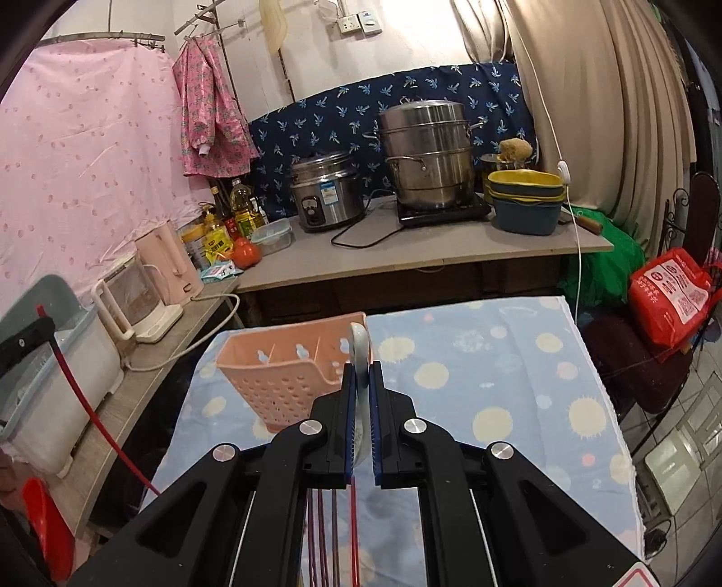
Tell me how far it is between point 584,411 and point 176,458. Measure in cm. Return JSON.
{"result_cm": 62.4}
Could you estimate how far point 498,182 is from the camera? Measure in cm. Return JSON.
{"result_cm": 59.2}
Farther one, point 375,164 or point 262,417? Return JSON.
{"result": "point 375,164"}
Is point 176,458 nearer the camera than point 584,411 is? Return JSON.
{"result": false}
depth from camera for point 122,293
Measure in cm. Return JSON.
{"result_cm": 51.0}
Estimate, in the real 3D scene, the distance from point 323,225 to point 498,182. Measure in cm. Return JSON.
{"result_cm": 58.3}
Say the depth of point 323,225. Measure in cm. Return JSON.
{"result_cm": 93.0}
